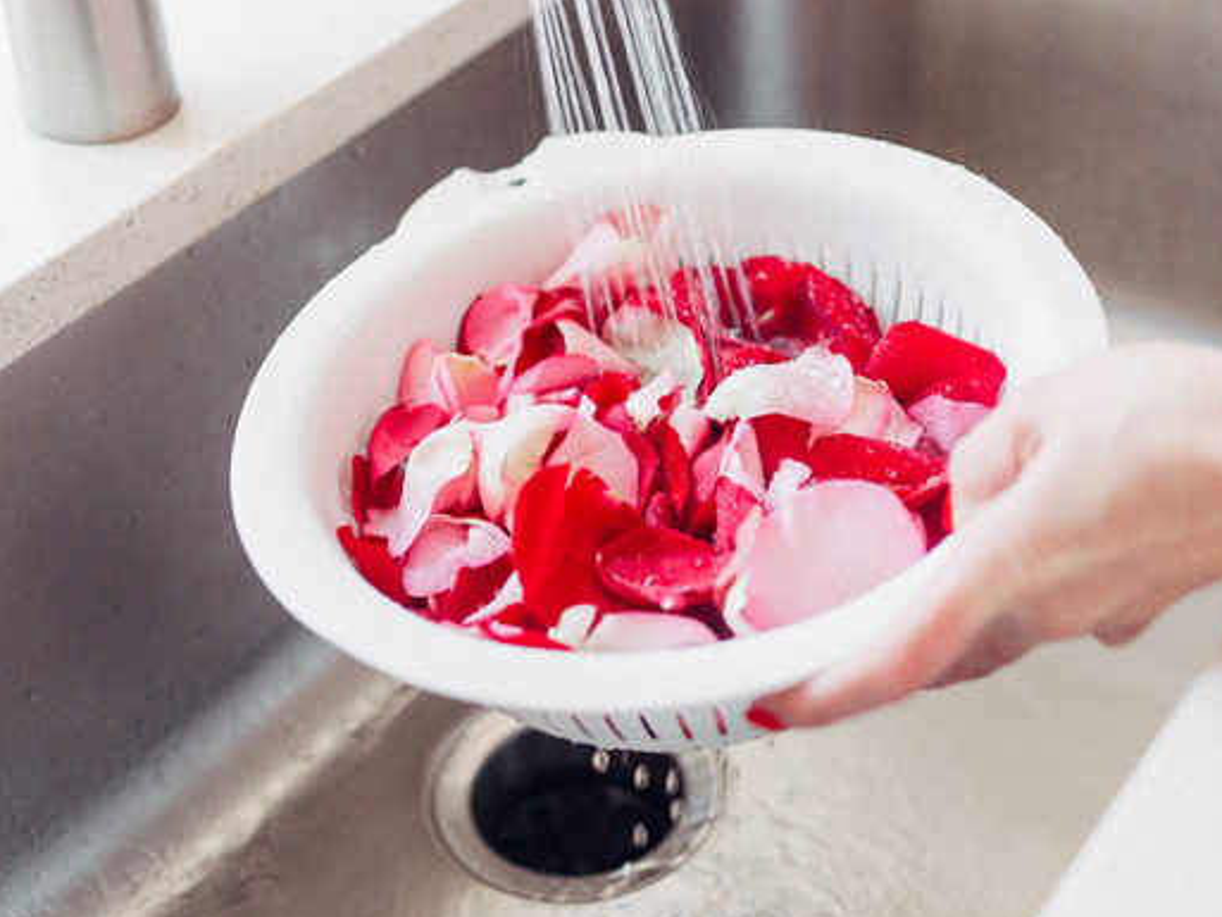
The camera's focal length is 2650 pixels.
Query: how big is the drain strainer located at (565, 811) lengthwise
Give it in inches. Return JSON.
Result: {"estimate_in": 4.3}
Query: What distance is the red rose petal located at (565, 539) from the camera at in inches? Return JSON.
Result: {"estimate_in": 31.2}
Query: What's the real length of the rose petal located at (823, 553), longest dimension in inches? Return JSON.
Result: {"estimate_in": 2.3}
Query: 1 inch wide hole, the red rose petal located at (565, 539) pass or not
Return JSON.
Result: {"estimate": false}
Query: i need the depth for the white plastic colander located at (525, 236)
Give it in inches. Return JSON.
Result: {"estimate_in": 35.5}
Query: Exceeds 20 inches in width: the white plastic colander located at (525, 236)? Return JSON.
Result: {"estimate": false}
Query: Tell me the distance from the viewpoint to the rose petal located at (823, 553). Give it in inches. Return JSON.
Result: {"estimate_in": 29.9}
